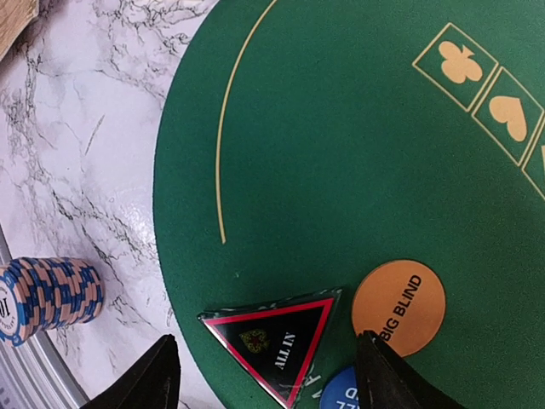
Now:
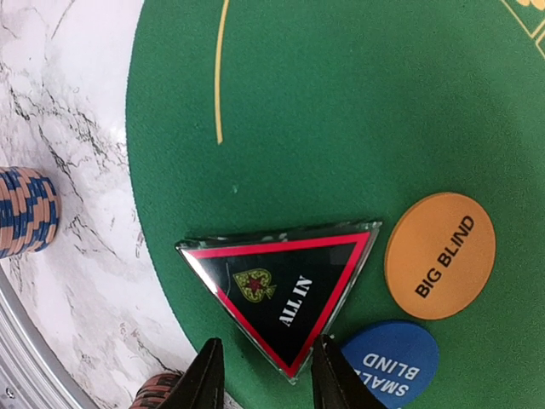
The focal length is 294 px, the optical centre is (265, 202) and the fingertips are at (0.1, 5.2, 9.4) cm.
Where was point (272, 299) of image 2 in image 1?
[268, 350]
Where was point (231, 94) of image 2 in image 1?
[229, 207]
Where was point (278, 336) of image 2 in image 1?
[276, 377]
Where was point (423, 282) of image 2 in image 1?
[384, 329]
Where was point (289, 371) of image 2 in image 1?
[287, 403]
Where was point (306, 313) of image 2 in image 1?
[294, 359]
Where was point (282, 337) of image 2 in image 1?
[278, 378]
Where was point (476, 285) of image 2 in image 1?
[431, 328]
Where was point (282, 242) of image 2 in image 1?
[272, 309]
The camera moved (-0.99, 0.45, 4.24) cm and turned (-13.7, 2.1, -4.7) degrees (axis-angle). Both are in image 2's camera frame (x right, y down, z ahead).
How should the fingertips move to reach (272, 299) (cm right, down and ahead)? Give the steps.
Same point in image 1: (268, 350)
Lens distortion: too large to triangulate
Depth ≈ 9.4 cm
Right of the camera = (x − centre x) × depth ÷ focal length = (272 − 265) × 9.4 ÷ 294 = 0.2 cm
Down from the camera = (y − centre y) × depth ÷ focal length = (299 − 202) × 9.4 ÷ 294 = 3.1 cm
From the fingertips = (right, down, depth) − fingertips = (0.2, 3.1, 9.4) − (0.1, 5.2, 9.4) = (0.1, -2.1, 0.0) cm
Between the fingers? maybe
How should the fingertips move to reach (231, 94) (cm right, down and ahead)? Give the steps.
Same point in image 1: (229, 207)
Lens distortion: too large to triangulate
Depth ≈ 9.9 cm
Right of the camera ≈ -1.2 cm
Down from the camera ≈ -3.8 cm
From the fingertips = (right, down, depth) − fingertips = (-1.2, -3.8, 9.9) − (0.1, 5.2, 9.4) = (-1.3, -9.0, 0.5) cm
Between the fingers? no
